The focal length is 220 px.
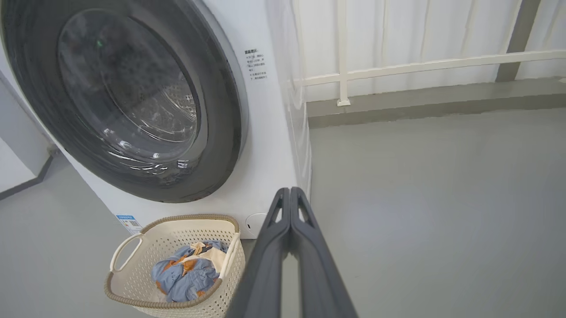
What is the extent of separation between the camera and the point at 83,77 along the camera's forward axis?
0.43 meters

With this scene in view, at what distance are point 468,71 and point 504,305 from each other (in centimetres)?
116.4

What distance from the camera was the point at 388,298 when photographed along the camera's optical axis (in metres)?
0.45

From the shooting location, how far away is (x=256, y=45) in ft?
1.09

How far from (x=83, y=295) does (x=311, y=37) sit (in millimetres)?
1265

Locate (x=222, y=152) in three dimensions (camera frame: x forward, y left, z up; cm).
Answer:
(40.5, 11.1, 1.0)

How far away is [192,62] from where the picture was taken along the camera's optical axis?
0.34 meters

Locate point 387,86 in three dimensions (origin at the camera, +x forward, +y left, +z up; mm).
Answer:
(1219, -585, 399)

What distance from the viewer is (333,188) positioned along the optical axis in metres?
0.76

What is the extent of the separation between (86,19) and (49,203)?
3.733 feet

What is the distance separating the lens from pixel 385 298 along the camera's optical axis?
44.8 centimetres

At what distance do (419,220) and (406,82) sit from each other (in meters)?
0.90

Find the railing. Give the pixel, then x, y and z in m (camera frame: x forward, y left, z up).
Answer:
[420, 66], at (1.044, -0.666, 0.444)

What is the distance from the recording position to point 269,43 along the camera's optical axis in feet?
1.08

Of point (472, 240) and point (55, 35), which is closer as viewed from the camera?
point (55, 35)

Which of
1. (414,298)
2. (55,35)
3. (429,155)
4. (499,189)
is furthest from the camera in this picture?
(429,155)

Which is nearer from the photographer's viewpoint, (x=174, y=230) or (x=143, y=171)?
(x=143, y=171)

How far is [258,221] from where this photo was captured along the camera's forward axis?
1.818ft
